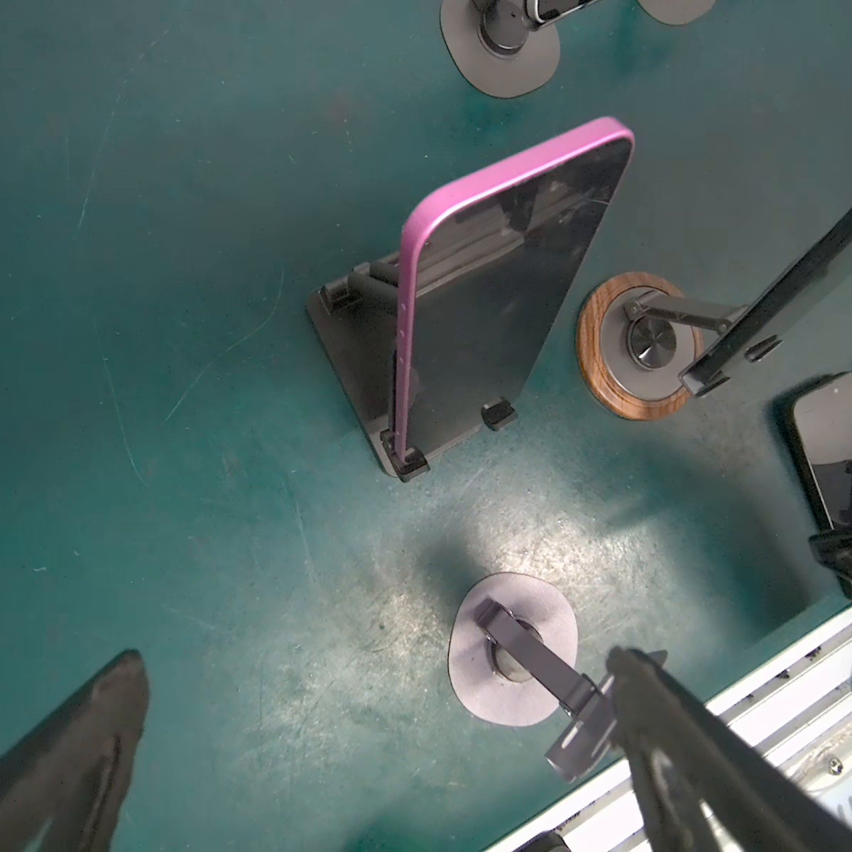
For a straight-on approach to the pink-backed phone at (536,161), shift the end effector 0.041 meters to the right and 0.086 meters up.
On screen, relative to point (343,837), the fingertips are higher.
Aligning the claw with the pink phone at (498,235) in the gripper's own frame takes 0.034 meters to the right and 0.069 meters up.
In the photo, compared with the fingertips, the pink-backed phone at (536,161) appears higher.
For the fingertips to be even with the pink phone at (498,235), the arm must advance 0.075 meters.
